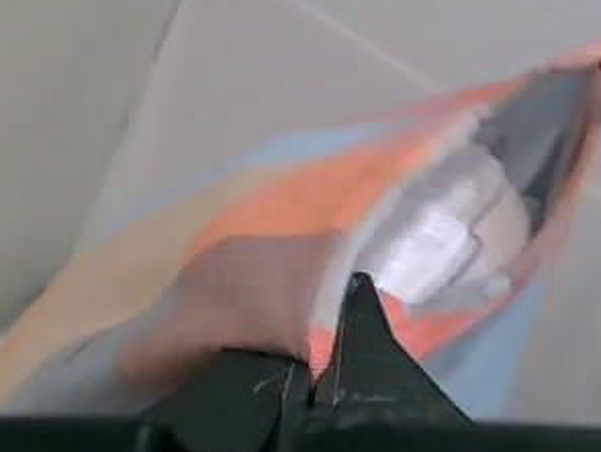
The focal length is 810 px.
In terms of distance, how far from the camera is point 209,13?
102.7cm

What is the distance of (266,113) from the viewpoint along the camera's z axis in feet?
3.398

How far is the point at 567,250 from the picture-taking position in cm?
92.6

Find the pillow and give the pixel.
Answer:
(444,236)

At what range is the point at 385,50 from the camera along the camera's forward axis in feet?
3.116

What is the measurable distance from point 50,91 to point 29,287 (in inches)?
14.08

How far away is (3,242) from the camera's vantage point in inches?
39.89

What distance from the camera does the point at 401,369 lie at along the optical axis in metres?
0.094

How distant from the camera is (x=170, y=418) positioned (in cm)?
8.0

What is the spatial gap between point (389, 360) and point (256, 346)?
0.017m

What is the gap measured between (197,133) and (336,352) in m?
1.001

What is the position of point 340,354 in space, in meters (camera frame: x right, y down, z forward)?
(0.005, 0.016, 0.099)

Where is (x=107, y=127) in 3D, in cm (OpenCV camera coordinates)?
(-25.1, -12.9, 106.9)

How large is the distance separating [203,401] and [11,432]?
5.0 centimetres

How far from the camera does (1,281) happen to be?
107.1 centimetres
